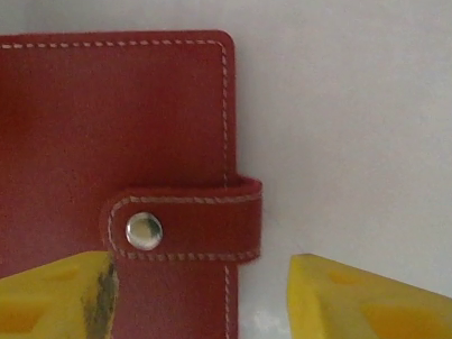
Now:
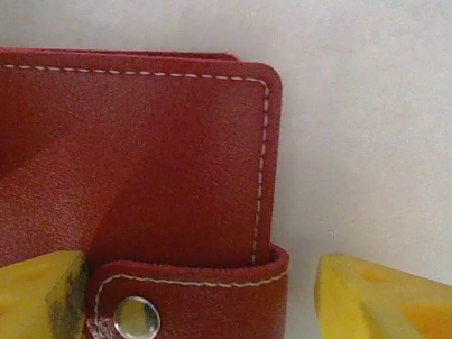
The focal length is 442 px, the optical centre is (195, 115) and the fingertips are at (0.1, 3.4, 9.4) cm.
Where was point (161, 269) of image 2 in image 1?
[159, 190]
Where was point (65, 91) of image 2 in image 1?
[80, 62]
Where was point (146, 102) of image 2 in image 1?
[137, 65]
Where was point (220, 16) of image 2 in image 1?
[202, 4]
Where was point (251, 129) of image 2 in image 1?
[215, 79]
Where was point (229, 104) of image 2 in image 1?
[197, 62]
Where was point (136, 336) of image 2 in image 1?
[143, 244]
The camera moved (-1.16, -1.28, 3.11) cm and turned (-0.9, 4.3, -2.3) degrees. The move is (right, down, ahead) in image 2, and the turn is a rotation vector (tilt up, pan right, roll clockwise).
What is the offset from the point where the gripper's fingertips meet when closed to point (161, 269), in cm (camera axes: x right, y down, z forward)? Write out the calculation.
In image 1: (159, 190)
Lens distortion: small
Without the rotation = (159, 190) rotated by (0.9, -4.3, 2.3) degrees = (123, 181)
Parallax in y = 181 - 269 = -88 px
Pixels from centre = 181 - 115 = 66 px
Depth = (focal length * move down - pixels from centre * move ahead) / parallax = (442 * (-1.28) - 66 * 3.11) / (-88) = (-565.76 - 205.26) / (-88) = -771.02 / (-88) = 8.8 cm
Right of the camera = (x - centre x) * depth / focal length = (161 - 195) * 8.8 / 442 = -0.7 cm
Down from the camera = (y - centre y) * depth / focal length = (269 - 115) * 8.8 / 442 = 3.1 cm
From the fingertips = (right, down, depth) - fingertips = (-0.7, 3.1, 8.8) - (0.1, 3.4, 9.4) = (-0.8, -0.3, -0.6) cm
Between the fingers? yes
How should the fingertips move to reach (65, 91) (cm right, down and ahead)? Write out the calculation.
In image 1: (80, 62)
Lens distortion: small
Without the rotation = (80, 62) rotated by (0.9, -4.3, 2.3) degrees = (46, 48)
Parallax in y = 48 - 91 = -43 px
Pixels from centre = 48 - 115 = -67 px
Depth = (focal length * move down - pixels from centre * move ahead) / parallax = (442 * (-1.28) - (-67) * 3.11) / (-43) = (-565.76 - (-208.37)) / (-43) = -357.39 / (-43) = 8.3 cm
Right of the camera = (x - centre x) * depth / focal length = (65 - 195) * 8.3 / 442 = -2.4 cm
Down from the camera = (y - centre y) * depth / focal length = (91 - 115) * 8.3 / 442 = -0.5 cm
From the fingertips = (right, down, depth) - fingertips = (-2.4, -0.5, 8.3) - (0.1, 3.4, 9.4) = (-2.5, -3.9, -1.1) cm
Between the fingers? no
